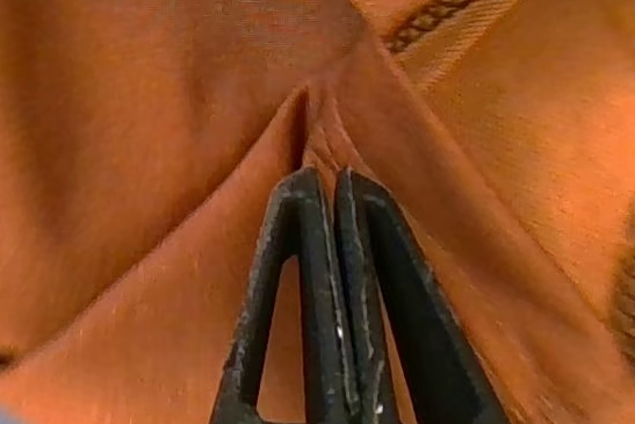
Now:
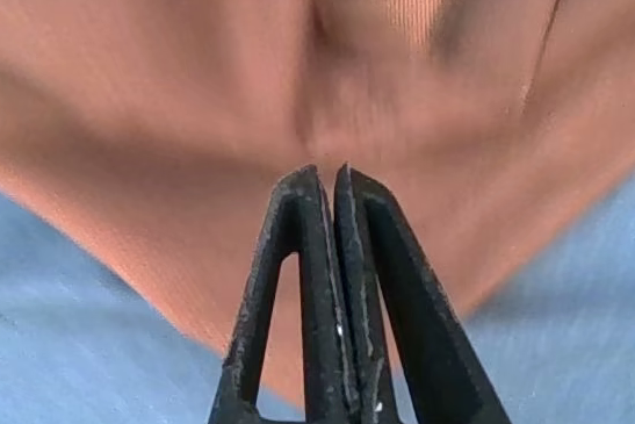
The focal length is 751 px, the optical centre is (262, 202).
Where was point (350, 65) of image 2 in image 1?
out of view
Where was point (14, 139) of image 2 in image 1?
out of view
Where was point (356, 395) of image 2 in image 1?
on the gripper
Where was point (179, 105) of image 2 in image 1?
out of view
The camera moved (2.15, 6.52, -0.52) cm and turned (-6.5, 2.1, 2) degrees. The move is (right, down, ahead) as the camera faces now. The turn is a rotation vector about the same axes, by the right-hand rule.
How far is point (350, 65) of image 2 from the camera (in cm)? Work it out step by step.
Match in image 1: out of view, so can't triangulate
Estimated depth ≈ 15.7 cm
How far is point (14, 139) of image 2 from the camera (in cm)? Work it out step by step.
Match in image 1: out of view, so can't triangulate
Estimated depth ≈ 16.3 cm
